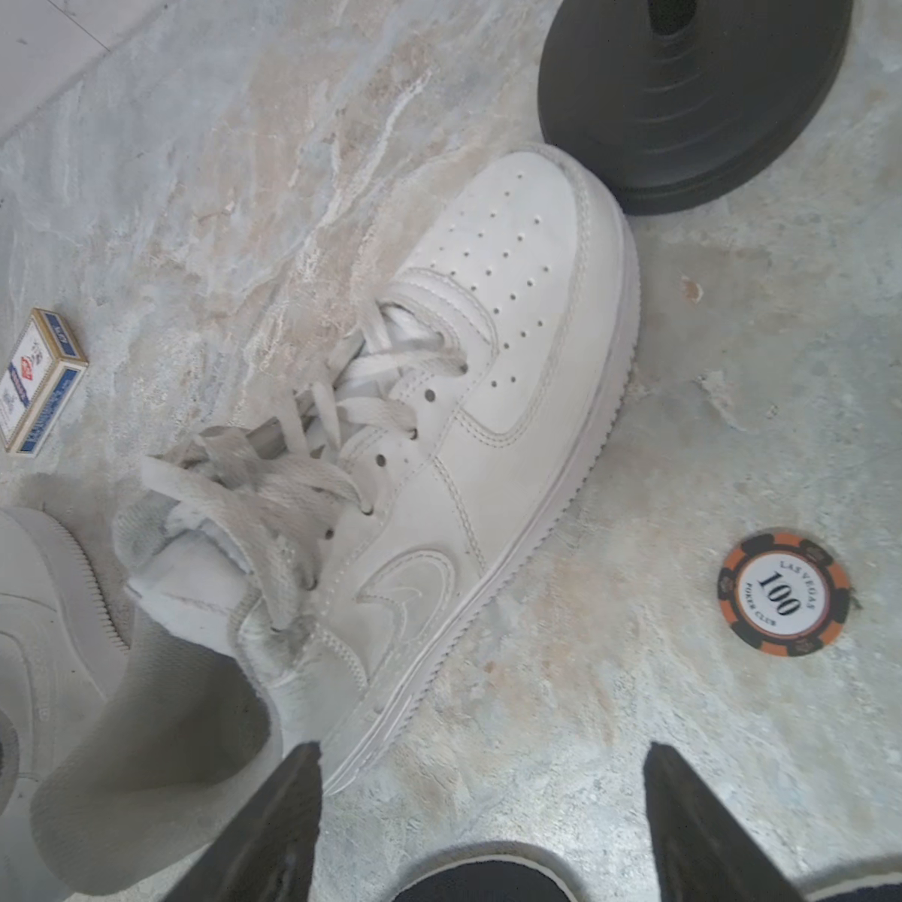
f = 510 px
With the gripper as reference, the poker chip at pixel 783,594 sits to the right.
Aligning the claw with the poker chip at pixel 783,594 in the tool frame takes 4 inches to the right and 1 inch down.
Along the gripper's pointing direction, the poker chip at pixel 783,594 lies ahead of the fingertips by 3 inches.
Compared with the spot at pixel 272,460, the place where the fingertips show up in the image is lower.
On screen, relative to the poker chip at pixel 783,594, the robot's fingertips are lower.
